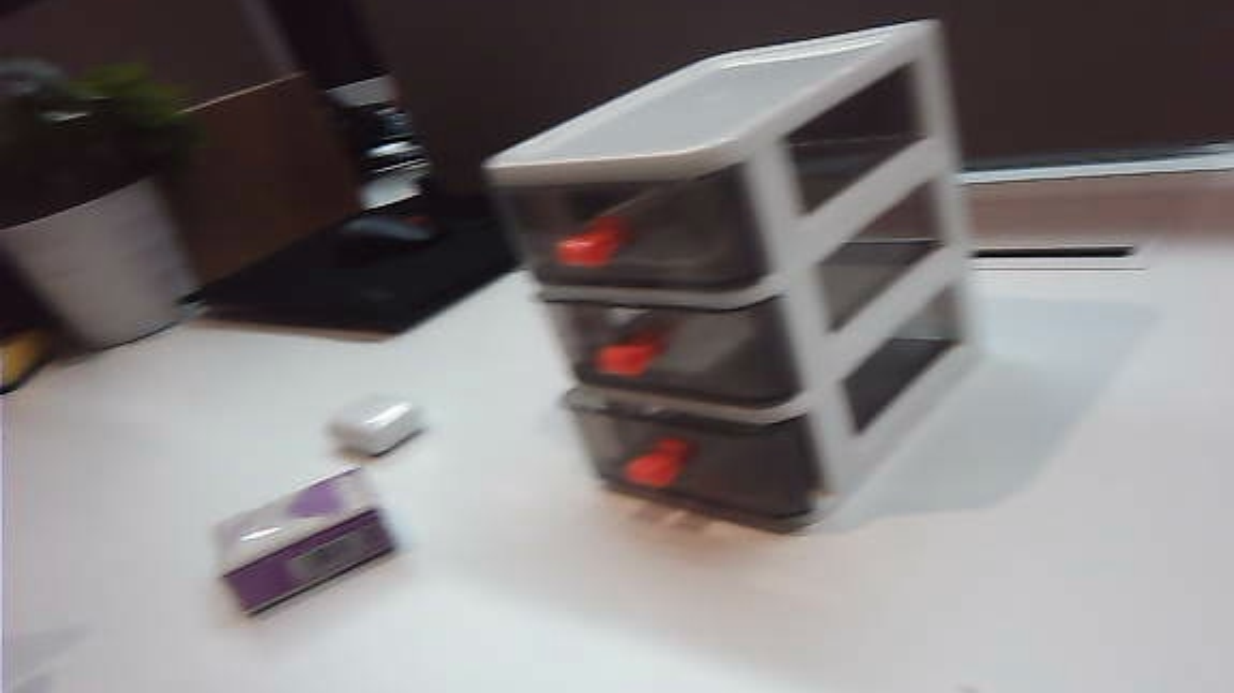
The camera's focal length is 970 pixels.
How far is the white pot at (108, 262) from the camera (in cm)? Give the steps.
True size ≈ 13.1 cm
Edge pixels: (78, 206), (124, 340)
Size in pixels = sqrt((124 - 78)^2 + (340 - 206)^2) = 142 px
Depth = focal length * true size / size in pixels = 970 * 13.1 / 142 = 89.5 cm
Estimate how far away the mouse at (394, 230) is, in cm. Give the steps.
True size ≈ 9.2 cm
Edge pixels: (335, 248), (429, 220)
Size in pixels = sqrt((429 - 335)^2 + (248 - 220)^2) = 98 px
Depth = focal length * true size / size in pixels = 970 * 9.2 / 98 = 91.1 cm
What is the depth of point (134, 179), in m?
0.945
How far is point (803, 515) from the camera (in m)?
0.408
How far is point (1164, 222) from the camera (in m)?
0.571
